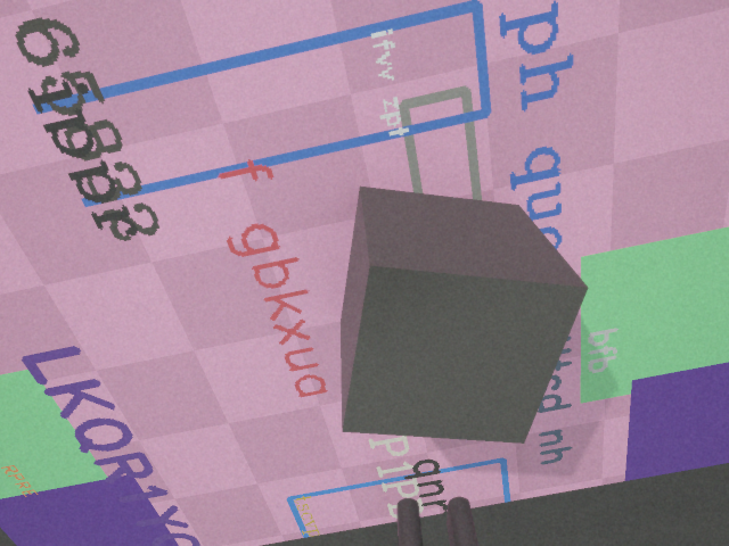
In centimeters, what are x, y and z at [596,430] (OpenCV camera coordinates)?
(9.7, 6.6, 21.4)

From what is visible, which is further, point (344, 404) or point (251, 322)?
point (251, 322)

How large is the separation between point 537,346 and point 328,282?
7.3cm

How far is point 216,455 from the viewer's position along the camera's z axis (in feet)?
0.689

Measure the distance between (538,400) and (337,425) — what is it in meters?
0.095

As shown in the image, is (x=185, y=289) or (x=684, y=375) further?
(x=684, y=375)

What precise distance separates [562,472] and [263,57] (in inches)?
8.12

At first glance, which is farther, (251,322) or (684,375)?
(684,375)

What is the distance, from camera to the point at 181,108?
14.2cm

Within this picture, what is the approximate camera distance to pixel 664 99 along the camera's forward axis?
148mm

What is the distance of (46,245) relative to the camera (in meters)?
0.160

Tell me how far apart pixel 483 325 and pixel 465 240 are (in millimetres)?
23

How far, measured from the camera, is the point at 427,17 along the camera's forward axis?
13.4cm

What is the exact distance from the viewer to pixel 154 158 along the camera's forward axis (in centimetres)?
14.9

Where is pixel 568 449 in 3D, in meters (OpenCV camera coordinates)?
(0.088, 0.076, 0.219)

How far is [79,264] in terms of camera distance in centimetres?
16.4

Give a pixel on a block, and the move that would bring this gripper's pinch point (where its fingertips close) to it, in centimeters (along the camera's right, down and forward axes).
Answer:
(450, 317), offset (0.7, -3.7, 1.8)

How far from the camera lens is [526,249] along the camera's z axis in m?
0.131
